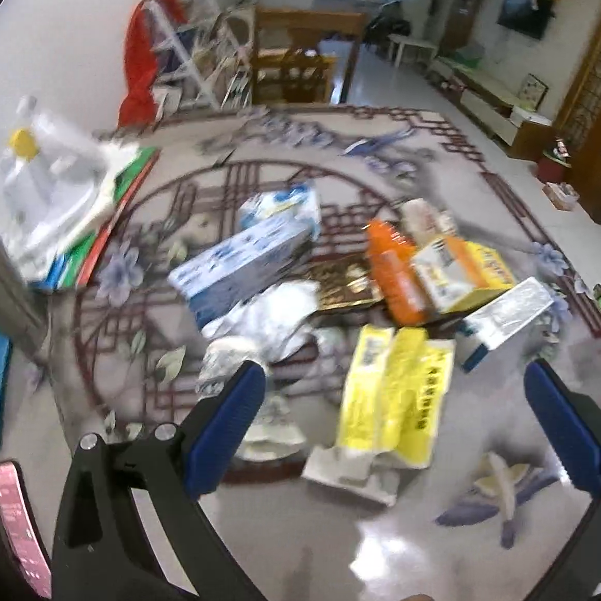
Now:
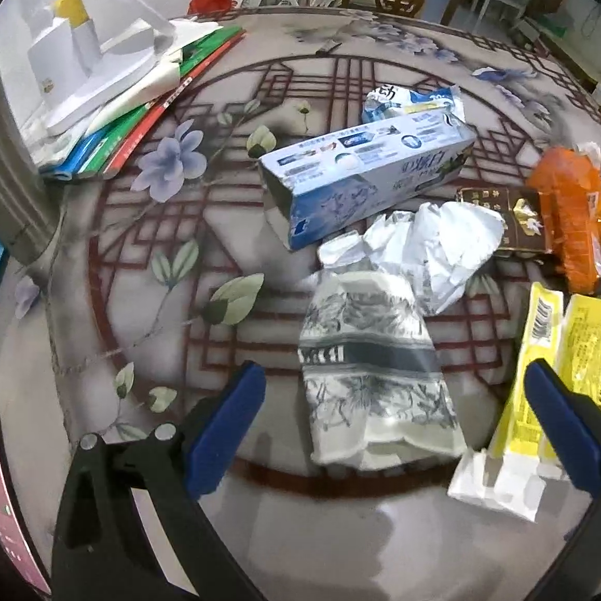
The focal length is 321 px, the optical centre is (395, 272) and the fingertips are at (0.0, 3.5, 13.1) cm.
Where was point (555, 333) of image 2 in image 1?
[379, 360]
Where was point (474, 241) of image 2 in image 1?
[296, 308]
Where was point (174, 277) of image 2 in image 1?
[132, 355]
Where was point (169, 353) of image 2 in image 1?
[135, 402]
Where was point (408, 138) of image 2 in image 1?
[259, 242]
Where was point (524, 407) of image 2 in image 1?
[354, 414]
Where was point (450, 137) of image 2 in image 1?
[290, 233]
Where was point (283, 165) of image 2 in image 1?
[180, 279]
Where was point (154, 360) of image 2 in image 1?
[127, 408]
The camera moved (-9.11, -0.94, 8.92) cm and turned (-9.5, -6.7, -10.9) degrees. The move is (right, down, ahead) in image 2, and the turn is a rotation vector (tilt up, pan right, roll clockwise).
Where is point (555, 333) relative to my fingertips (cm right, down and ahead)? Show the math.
Match in image 1: (379, 360)
Lens distortion: too large to triangulate
Estimated depth ~ 17.8 cm
Right of the camera ~ 9.8 cm
Down from the camera ~ 3.8 cm
Offset = (right, down, depth) - fingertips = (9.8, 3.8, 17.8) - (0.0, 3.5, 13.1) = (9.8, 0.3, 4.7) cm
Between the fingers? no
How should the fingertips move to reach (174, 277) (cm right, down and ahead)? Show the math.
Match in image 1: (132, 355)
Lens distortion: too large to triangulate
Estimated depth ~ 16.3 cm
Right of the camera ~ -13.6 cm
Down from the camera ~ 0.3 cm
Offset = (right, down, depth) - fingertips = (-13.6, 0.3, 16.3) - (0.0, 3.5, 13.1) = (-13.6, -3.2, 3.2) cm
Between the fingers? no
